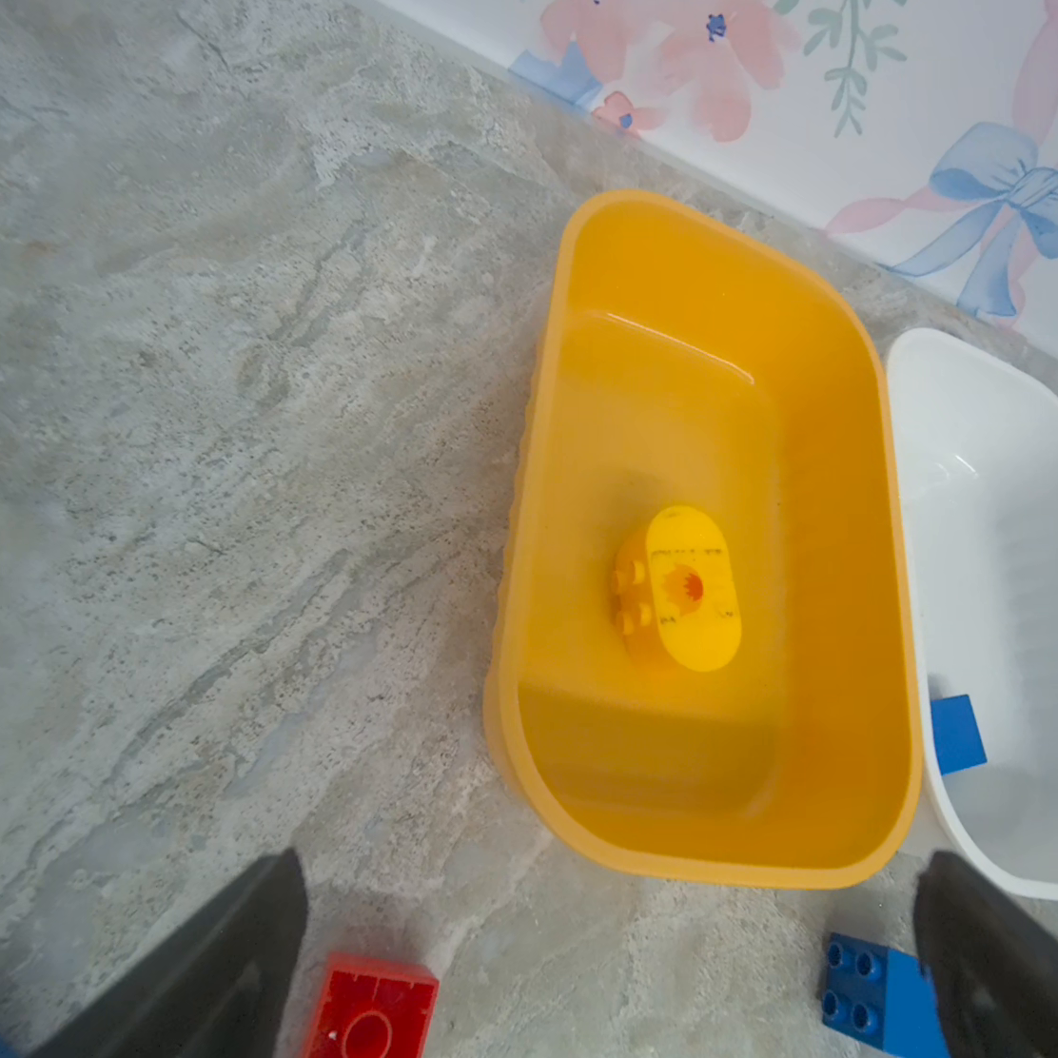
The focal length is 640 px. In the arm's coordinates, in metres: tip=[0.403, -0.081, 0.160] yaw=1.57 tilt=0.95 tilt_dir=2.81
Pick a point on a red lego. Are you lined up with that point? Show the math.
Red lego: pixel (372, 1015)
Going straight down, the gripper lands at: (424, 853)
Error right in the picture ≈ -0.014 m
Error up in the picture ≈ -0.038 m
Picture right, in the arm's axes = (cos(yaw), sin(yaw)) = (cos(1.57), sin(1.57)) = (0.001, 1.000)
Picture up, in the arm's axes = (-sin(yaw), cos(yaw)) = (-1.000, 0.001)
Move = error right × picture right + error up × picture up = -0.014 × (0.001, 1.000) + (-0.038) × (-1.000, 0.001) = (0.038, -0.014) m
Target = tip + move = (0.403, -0.081) + (0.038, -0.014) = (0.441, -0.095) m
Length of the move = √(0.038² + (-0.014)²) = 0.040 m
Lined up (within 0.02 m)? 0.040 ≥ 0.02, so no
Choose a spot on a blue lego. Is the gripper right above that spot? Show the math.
Blue lego: pixel (880, 1008)
Going straight down, the gripper lands at: (424, 853)
Error right in the picture ≈ 0.168 m
Error up in the picture ≈ -0.052 m
Picture right, in the arm's axes = (cos(yaw), sin(yaw)) = (cos(1.57), sin(1.57)) = (0.001, 1.000)
Picture up, in the arm's axes = (-sin(yaw), cos(yaw)) = (-1.000, 0.001)
Move = error right × picture right + error up × picture up = 0.168 × (0.001, 1.000) + (-0.052) × (-1.000, 0.001) = (0.052, 0.168) m
Target = tip + move = (0.403, -0.081) + (0.052, 0.168) = (0.455, 0.087) m
Length of the move = √(0.052² + 0.168²) = 0.176 m
Lined up (within 0.02 m)? 0.176 ≥ 0.02, so no
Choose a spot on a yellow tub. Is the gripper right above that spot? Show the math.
Yellow tub: pixel (709, 373)
Going straight down, the gripper lands at: (424, 853)
Error right in the picture ≈ 0.123 m
Error up in the picture ≈ 0.210 m
Picture right, in the arm's axes = (cos(yaw), sin(yaw)) = (cos(1.57), sin(1.57)) = (0.001, 1.000)
Picture up, in the arm's axes = (-sin(yaw), cos(yaw)) = (-1.000, 0.001)
Move = error right × picture right + error up × picture up = 0.123 × (0.001, 1.000) + 0.210 × (-1.000, 0.001) = (-0.210, 0.123) m
Target = tip + move = (0.403, -0.081) + (-0.210, 0.123) = (0.193, 0.042) m
Length of the move = √((-0.210)² + 0.123²) = 0.243 m
Lined up (within 0.02 m)? 0.243 ≥ 0.02, so no
